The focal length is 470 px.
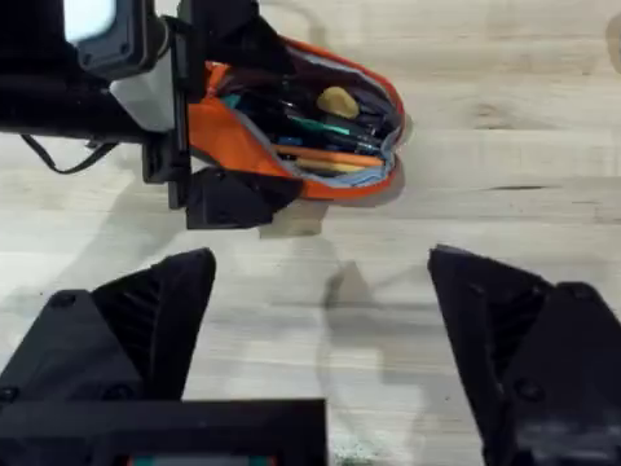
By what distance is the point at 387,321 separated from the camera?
455 millimetres

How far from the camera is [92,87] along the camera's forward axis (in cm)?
28.5

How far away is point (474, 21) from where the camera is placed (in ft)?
1.551

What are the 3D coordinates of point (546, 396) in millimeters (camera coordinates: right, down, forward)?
(52, 36, 104)

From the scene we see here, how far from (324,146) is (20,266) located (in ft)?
1.154

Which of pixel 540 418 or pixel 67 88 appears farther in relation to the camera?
pixel 67 88

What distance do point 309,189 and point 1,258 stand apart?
35.2 centimetres

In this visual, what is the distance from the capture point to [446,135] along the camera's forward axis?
46.5 cm

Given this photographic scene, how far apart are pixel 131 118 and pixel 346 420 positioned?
32.7 cm

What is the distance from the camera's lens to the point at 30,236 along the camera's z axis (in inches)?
20.34

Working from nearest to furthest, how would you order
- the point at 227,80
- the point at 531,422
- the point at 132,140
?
the point at 531,422
the point at 132,140
the point at 227,80

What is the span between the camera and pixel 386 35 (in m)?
0.484

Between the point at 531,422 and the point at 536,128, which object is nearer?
the point at 531,422

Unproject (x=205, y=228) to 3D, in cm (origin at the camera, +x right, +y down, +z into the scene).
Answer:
(-7.4, -0.3, 33.6)

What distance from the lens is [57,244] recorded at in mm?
511

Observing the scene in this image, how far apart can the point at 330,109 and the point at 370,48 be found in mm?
92

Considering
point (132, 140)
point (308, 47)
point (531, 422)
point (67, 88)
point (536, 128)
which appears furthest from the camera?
point (536, 128)

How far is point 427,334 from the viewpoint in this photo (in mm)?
449

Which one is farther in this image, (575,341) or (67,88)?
(67,88)

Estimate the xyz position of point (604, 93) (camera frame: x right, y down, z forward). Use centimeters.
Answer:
(28.3, -13.4, 44.8)

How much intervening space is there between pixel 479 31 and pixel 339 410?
0.399 meters

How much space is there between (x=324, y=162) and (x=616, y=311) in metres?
0.302

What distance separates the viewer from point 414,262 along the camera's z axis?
0.457 metres
